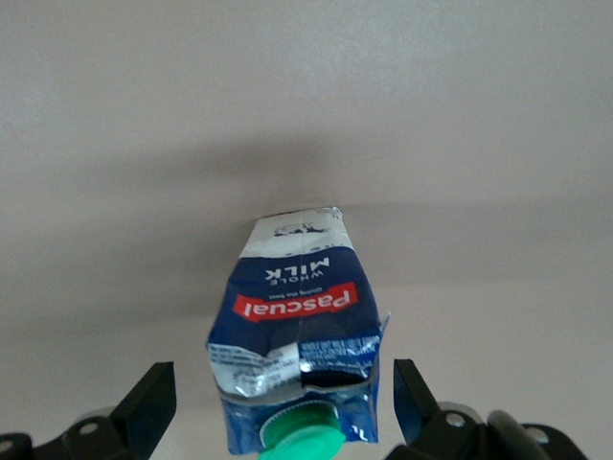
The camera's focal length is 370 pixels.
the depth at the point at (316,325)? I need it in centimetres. Roughly 14.9cm
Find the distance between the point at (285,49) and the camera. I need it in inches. Roughly 11.1in
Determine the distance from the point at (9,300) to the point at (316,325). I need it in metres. Roughly 0.363m
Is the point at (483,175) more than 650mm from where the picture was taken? No
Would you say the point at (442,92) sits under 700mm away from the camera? Yes
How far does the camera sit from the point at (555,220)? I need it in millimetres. Roughly 329mm
